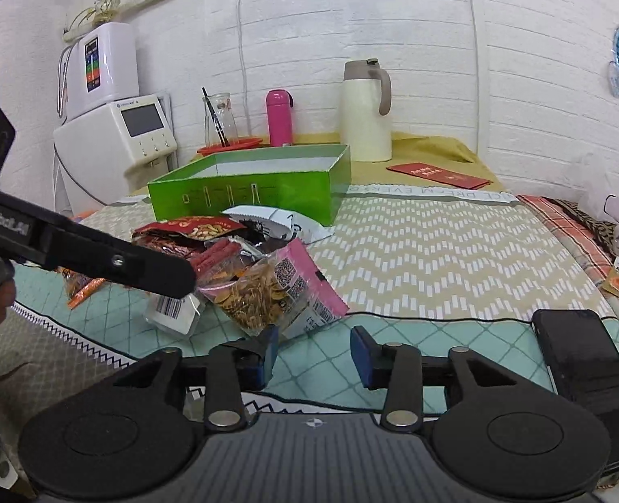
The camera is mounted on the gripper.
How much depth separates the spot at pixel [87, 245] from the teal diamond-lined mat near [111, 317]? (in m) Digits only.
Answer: 0.153
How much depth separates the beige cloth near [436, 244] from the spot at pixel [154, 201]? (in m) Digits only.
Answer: 0.113
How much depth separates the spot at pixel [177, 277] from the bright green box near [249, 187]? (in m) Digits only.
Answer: 0.255
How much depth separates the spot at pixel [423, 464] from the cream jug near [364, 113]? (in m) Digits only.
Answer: 0.627
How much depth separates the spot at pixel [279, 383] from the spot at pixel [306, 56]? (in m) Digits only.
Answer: 0.559
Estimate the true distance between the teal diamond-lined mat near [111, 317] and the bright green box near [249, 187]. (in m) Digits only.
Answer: 0.225
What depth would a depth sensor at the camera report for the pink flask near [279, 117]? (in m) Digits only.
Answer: 0.753
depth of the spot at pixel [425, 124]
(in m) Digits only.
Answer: 0.742
